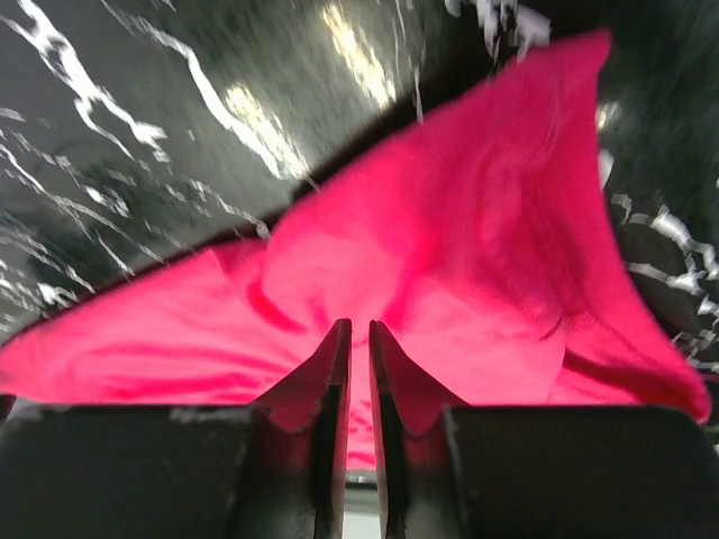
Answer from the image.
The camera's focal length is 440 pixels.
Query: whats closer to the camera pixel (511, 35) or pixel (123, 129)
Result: pixel (511, 35)
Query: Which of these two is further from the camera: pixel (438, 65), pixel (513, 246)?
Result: pixel (513, 246)
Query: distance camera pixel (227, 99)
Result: ~5.8 inches
